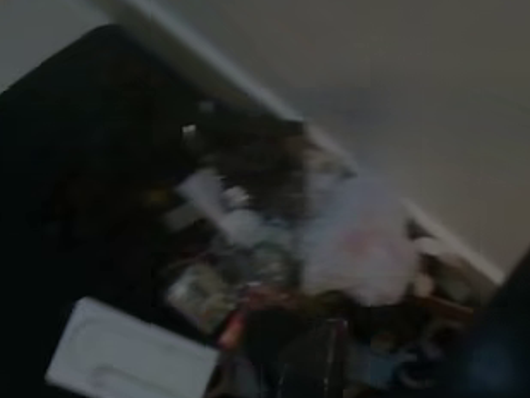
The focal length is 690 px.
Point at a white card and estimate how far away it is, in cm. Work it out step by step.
Position in the image: (120, 361)
Edges: (63, 337), (202, 395)
Size in pixels = √((202 - 63)² + (395 - 337)²) = 151 px
True size ≈ 15.9 cm
Depth = focal length × true size / size in pixels = 690 × 15.9 / 151 = 72.7 cm
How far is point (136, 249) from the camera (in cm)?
74.8
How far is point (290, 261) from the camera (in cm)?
71.2
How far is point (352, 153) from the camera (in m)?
0.73
